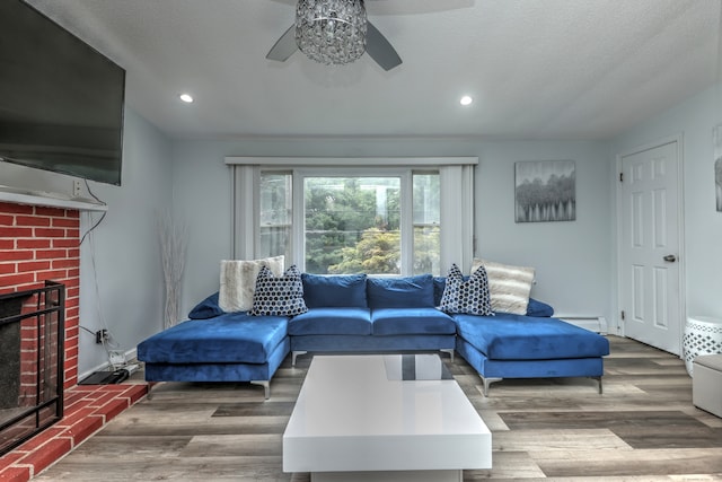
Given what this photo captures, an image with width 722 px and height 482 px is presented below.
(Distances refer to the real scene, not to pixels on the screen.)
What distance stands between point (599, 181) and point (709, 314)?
1777 millimetres

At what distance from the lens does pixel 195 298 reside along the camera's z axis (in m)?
4.33

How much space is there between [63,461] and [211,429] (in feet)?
2.21

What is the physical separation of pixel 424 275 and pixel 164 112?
113 inches

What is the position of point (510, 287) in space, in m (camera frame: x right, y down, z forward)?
(1.38, 0.43, 3.60)

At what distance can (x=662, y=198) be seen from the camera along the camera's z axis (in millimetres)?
3672

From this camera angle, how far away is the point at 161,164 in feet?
13.4

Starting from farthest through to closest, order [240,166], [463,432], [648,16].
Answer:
[240,166], [648,16], [463,432]

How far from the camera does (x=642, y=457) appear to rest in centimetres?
190

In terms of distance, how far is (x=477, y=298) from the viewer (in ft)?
11.4

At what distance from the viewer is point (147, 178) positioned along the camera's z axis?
12.4ft

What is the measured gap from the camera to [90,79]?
2.23 metres

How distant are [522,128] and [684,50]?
1.56m

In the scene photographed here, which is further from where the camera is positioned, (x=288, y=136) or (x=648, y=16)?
(x=288, y=136)

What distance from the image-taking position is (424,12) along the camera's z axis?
2080 millimetres

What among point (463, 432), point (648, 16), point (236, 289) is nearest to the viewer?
point (463, 432)

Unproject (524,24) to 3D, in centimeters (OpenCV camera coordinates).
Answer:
(92, -122, 219)

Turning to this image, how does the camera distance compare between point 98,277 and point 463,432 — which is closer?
point 463,432

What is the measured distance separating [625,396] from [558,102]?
2.34m

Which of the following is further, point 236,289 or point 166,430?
point 236,289

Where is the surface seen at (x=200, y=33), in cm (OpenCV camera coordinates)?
(-94, -121, 227)

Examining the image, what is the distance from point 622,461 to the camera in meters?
1.87

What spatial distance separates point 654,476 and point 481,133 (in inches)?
129
